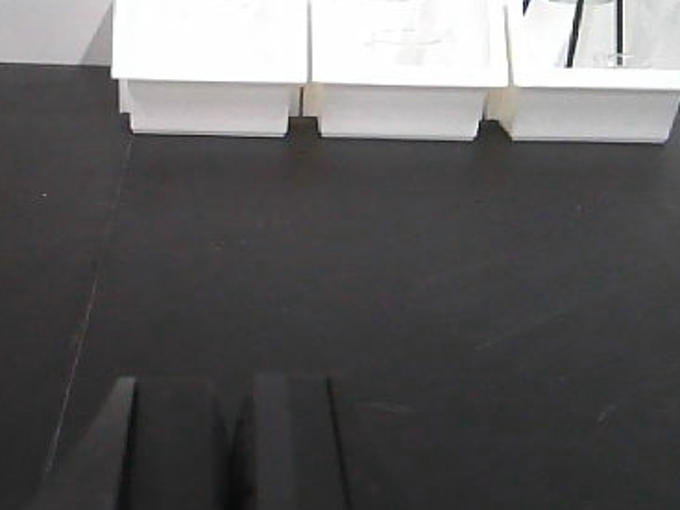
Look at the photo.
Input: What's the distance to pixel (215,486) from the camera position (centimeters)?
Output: 9.3 cm
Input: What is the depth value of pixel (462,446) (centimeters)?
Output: 40.1 cm
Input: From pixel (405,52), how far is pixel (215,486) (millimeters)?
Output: 651 mm
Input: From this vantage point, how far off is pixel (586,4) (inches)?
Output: 30.2 in
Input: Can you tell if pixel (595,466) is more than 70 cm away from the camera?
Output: No
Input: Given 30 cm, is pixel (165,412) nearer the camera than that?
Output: Yes
